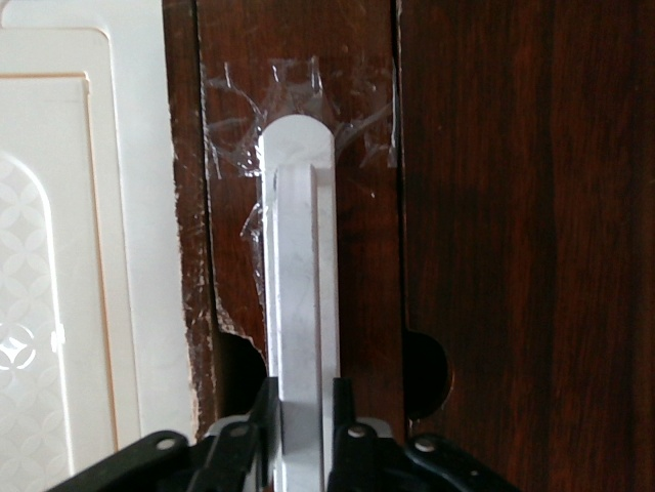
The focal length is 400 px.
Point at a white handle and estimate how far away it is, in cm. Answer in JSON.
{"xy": [299, 278], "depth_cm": 14.0}
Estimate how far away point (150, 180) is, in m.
0.179
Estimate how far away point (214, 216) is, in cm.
16.8
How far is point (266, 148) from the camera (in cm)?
15.5
